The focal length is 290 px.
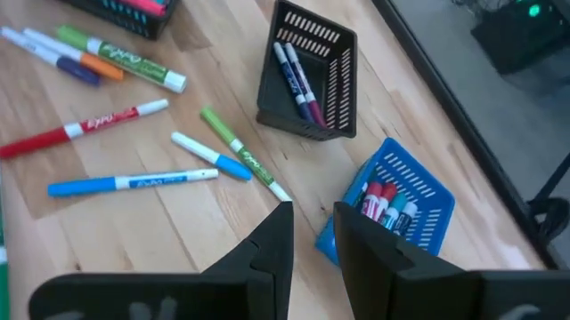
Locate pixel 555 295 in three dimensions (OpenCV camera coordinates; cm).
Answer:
(3.4, 1.7, 3.6)

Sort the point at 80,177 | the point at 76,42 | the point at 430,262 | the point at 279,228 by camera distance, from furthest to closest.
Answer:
the point at 76,42 > the point at 80,177 > the point at 279,228 > the point at 430,262

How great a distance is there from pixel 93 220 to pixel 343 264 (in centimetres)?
23.3

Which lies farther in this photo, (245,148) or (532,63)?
(532,63)

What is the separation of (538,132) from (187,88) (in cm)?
291.9

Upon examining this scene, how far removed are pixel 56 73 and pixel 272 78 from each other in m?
0.22

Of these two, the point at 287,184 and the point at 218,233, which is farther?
the point at 287,184

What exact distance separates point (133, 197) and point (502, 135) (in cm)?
251.8

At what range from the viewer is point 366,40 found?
45.8cm

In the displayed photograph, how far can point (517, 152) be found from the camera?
2093mm

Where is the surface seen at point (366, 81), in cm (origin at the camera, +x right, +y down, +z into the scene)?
(11.8, -12.0, 42.6)

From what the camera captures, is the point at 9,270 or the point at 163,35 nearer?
the point at 9,270

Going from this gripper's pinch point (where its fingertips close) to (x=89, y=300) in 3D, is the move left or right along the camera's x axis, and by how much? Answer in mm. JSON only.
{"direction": "left", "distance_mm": 36}

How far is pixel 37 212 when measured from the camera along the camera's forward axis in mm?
227

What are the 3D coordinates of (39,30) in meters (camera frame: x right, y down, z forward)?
(-0.233, -0.125, 0.270)

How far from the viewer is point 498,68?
7.747ft

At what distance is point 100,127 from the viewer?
0.26 meters

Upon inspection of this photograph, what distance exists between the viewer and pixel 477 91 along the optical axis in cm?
214.2

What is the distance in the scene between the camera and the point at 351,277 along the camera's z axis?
85mm

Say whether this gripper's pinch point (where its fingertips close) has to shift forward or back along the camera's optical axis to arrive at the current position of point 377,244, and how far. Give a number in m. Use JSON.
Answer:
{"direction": "back", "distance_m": 0.038}

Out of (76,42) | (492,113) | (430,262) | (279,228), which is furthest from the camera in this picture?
(492,113)

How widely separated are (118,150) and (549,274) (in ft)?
0.97

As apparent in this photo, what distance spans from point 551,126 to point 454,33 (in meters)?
1.15

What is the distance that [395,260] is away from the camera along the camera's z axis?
6.3 cm

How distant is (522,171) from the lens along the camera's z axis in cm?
204.2

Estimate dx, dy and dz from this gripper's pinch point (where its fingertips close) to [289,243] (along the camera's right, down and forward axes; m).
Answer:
(-0.010, 0.004, -0.028)

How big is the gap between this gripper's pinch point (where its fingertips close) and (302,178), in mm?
222
